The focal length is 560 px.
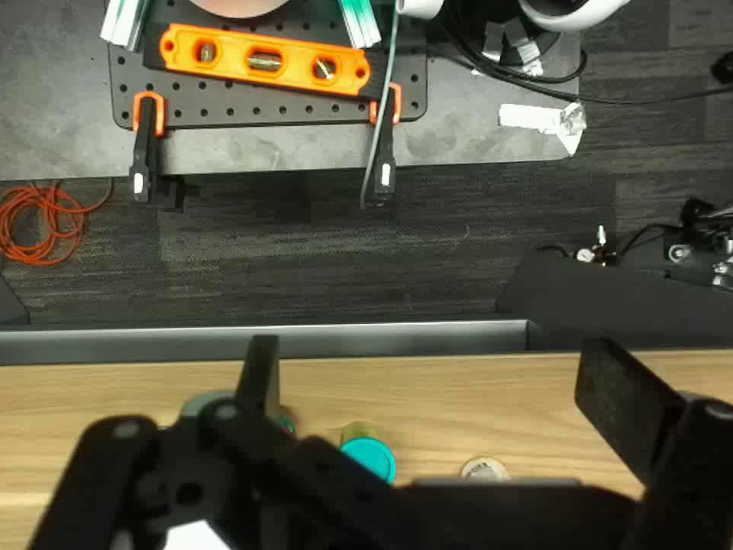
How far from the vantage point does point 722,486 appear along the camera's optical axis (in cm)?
9.1

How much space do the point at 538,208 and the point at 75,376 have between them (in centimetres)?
136.1

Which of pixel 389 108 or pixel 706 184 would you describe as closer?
pixel 389 108

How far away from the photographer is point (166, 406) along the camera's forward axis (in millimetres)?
490

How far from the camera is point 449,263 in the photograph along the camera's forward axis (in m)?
1.591

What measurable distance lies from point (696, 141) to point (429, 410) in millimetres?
1463

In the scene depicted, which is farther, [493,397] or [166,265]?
[166,265]

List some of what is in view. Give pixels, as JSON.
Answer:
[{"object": "teal lid", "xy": [370, 458]}]

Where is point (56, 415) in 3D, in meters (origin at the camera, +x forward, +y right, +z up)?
(0.484, -0.279, -0.126)

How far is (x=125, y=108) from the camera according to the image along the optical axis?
55.4 centimetres

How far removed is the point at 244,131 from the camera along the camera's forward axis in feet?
1.870

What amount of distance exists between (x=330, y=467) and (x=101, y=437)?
0.044 meters

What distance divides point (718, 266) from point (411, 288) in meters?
0.735

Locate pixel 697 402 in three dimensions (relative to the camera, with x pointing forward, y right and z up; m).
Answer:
(0.124, 0.070, -0.027)

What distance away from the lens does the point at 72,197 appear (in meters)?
1.493

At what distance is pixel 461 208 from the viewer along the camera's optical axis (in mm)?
1577

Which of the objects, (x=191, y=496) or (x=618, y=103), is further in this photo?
(x=618, y=103)

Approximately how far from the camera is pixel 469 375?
1.657 feet
